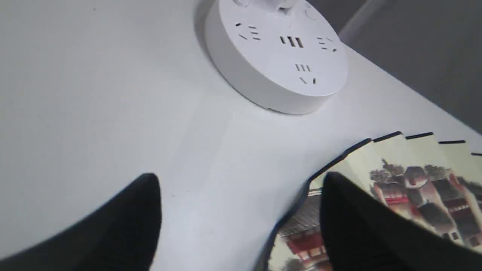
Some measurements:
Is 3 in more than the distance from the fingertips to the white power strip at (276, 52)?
no

